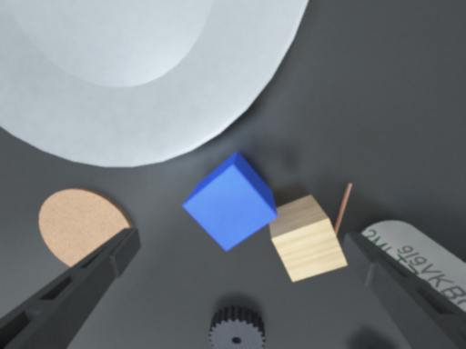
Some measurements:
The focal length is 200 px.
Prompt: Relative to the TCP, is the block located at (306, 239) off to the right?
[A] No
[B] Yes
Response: B

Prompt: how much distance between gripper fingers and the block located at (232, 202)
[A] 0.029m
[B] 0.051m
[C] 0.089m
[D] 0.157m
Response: A

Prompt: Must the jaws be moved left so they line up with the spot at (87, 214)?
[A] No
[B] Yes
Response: B

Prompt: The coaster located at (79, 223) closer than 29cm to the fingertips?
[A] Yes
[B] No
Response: A

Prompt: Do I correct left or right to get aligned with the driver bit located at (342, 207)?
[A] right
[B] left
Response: A

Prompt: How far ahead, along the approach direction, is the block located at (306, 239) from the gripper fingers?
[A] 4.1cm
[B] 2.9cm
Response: B

